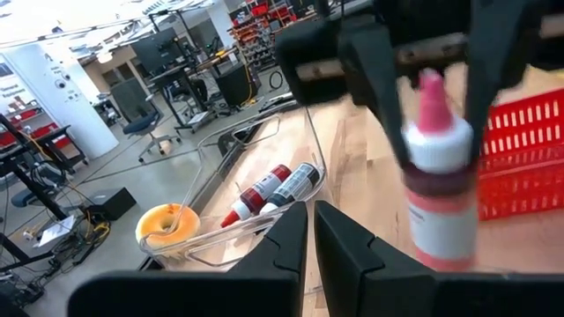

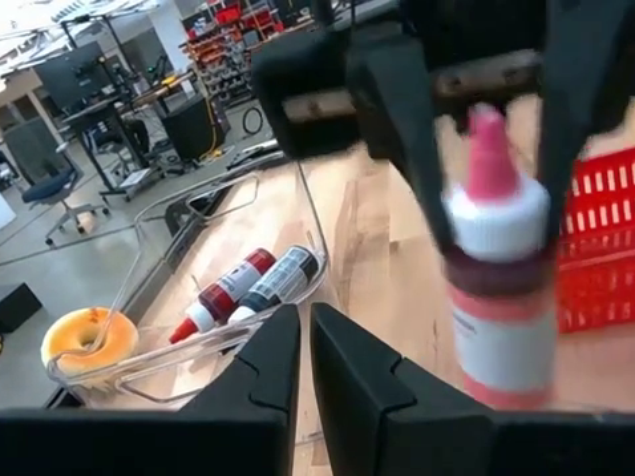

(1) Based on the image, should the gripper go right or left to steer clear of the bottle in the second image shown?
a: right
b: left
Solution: b
